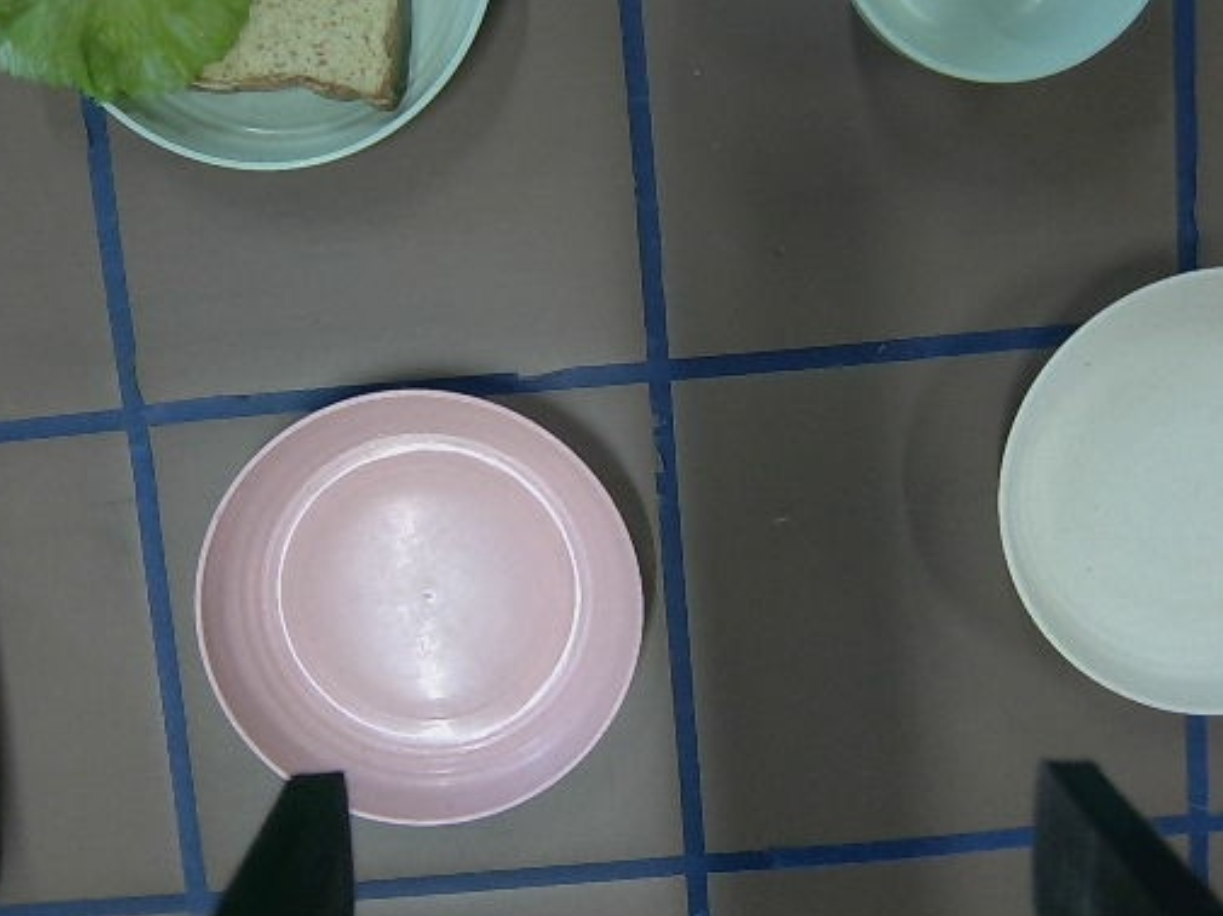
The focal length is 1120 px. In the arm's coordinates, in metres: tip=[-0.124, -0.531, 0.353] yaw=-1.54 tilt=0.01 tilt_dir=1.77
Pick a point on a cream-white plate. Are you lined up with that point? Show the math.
Cream-white plate: pixel (1185, 447)
Spot straight below the gripper: (634, 428)
Offset right in the picture ≈ 0.254 m
Offset up in the picture ≈ -0.011 m
Picture right, in the arm's axes = (cos(yaw), sin(yaw)) = (cos(-1.54), sin(-1.54)) = (0.031, -1.000)
Picture up, in the arm's axes = (-sin(yaw), cos(yaw)) = (1.000, 0.031)
Move = offset right × picture right + offset up × picture up = 0.254 × (0.031, -1.000) + (-0.011) × (1.000, 0.031) = (-0.003, -0.254) m
Target = tip + move = (-0.124, -0.531) + (-0.003, -0.254) = (-0.127, -0.785) m
Length of the move = √((-0.003)² + (-0.254)²) = 0.254 m
Lined up (within 0.02 m)? 0.254 ≥ 0.02, so no
